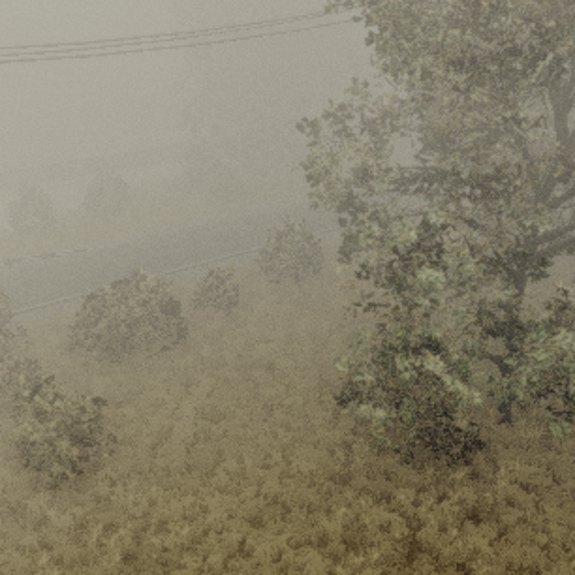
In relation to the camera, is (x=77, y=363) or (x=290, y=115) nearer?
(x=77, y=363)

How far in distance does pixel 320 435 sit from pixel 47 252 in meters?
26.5

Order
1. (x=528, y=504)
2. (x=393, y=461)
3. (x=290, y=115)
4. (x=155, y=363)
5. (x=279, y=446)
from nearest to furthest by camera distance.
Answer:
(x=528, y=504) < (x=393, y=461) < (x=279, y=446) < (x=155, y=363) < (x=290, y=115)

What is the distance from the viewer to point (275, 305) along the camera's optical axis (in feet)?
89.7

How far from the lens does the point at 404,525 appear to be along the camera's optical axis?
13748mm

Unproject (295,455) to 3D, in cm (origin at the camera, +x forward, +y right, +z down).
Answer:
(1706, 23, 497)

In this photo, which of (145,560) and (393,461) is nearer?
(145,560)

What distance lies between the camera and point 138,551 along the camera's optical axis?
42.5 feet

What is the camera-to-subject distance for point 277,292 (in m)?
29.0

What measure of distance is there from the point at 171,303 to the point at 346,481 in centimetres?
1057

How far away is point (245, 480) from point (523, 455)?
7.54m

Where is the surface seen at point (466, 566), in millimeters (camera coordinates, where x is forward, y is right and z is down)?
(12842, 4036, 6284)

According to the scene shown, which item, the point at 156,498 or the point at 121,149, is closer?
the point at 156,498

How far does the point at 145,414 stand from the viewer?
63.6 ft

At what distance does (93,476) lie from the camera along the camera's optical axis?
636 inches

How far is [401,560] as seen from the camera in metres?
12.8

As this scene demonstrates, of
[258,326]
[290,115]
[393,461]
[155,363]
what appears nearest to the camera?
[393,461]

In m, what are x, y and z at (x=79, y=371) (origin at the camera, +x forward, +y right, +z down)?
(22.65, -8.09, 3.30)

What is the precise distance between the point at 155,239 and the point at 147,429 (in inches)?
849
